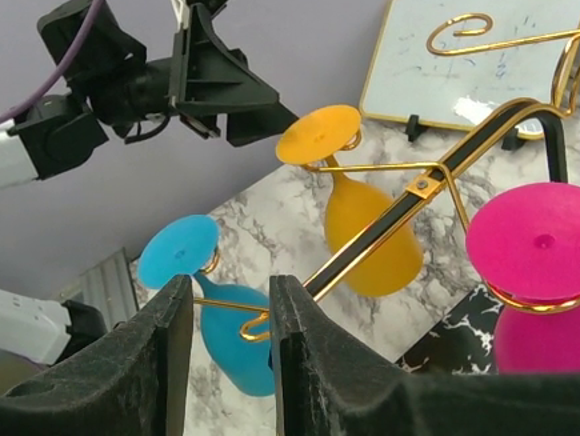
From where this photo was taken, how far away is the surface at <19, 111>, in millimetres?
around 482 millimetres

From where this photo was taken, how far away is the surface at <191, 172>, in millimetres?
around 898 millimetres

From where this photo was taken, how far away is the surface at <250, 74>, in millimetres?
around 441 millimetres

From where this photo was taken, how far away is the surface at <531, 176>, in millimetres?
around 686 millimetres

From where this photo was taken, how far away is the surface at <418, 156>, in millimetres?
around 794 millimetres

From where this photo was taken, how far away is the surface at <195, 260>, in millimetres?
around 395 millimetres

